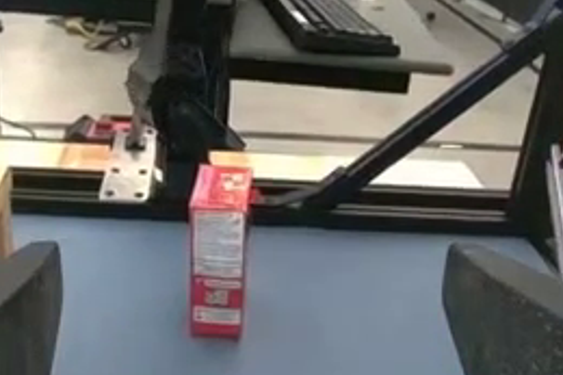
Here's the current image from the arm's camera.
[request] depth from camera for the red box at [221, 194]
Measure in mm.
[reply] around 523 millimetres
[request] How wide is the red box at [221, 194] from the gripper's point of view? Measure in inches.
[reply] around 1.6 inches
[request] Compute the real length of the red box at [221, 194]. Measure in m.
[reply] around 0.132 metres
